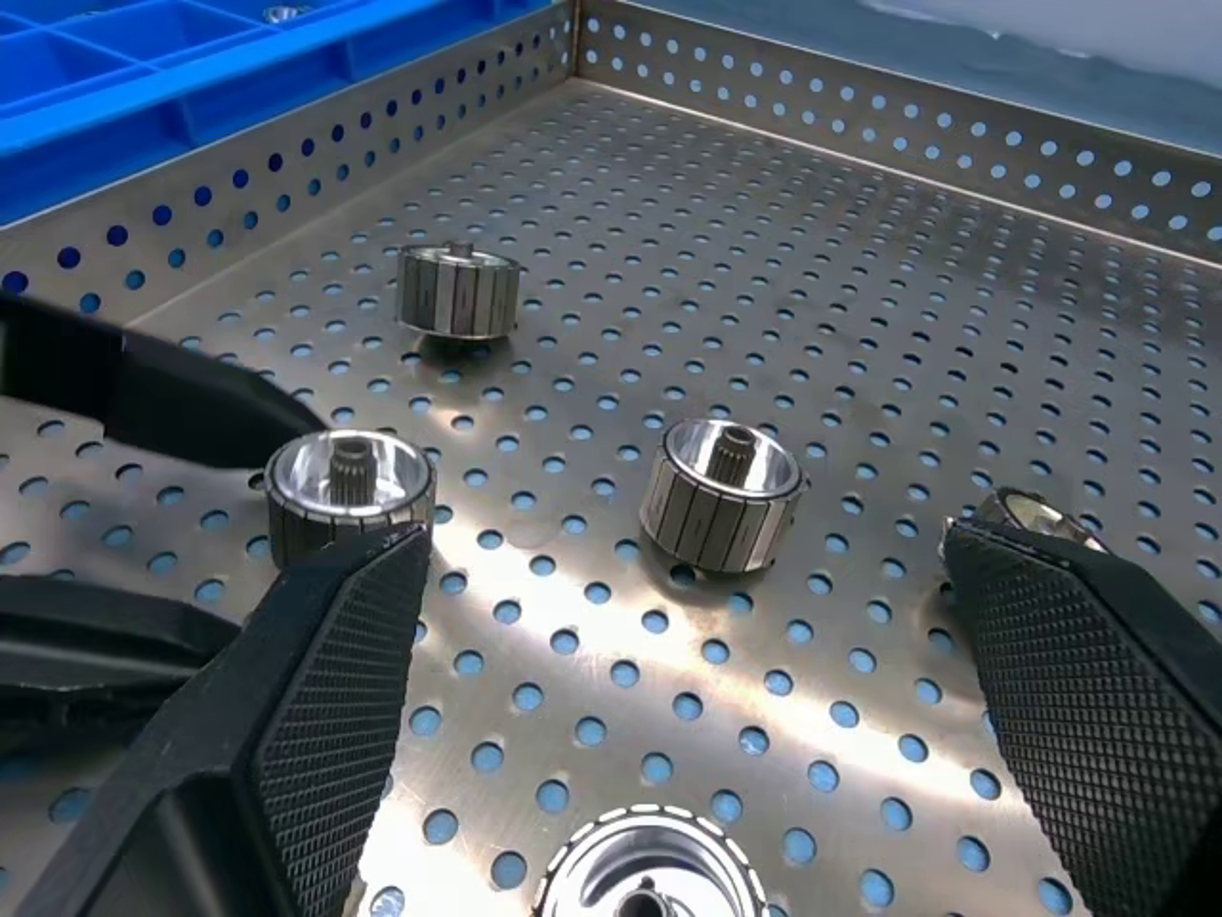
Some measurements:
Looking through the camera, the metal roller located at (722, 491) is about 19.0 cm away.
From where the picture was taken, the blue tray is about 23.3 cm away.
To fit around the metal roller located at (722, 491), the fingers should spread 3.9 cm.
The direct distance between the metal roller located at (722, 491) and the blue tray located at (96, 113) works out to 22.5 cm.
